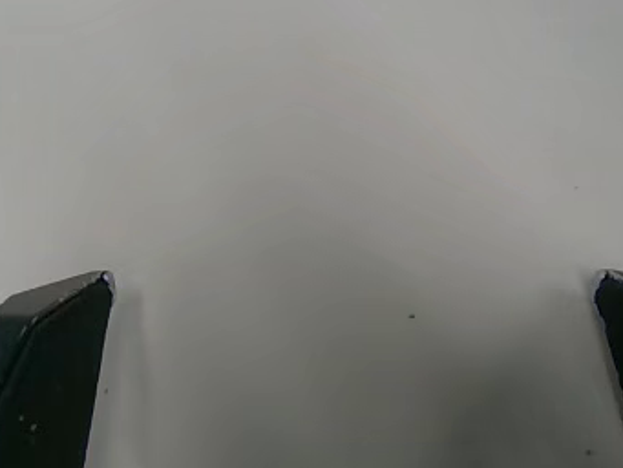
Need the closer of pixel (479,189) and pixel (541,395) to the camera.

pixel (541,395)

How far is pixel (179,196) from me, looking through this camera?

about 12.7 centimetres

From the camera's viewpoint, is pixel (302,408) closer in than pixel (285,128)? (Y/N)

Y

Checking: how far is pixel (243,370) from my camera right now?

about 10.5 centimetres

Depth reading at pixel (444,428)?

about 9.7 centimetres

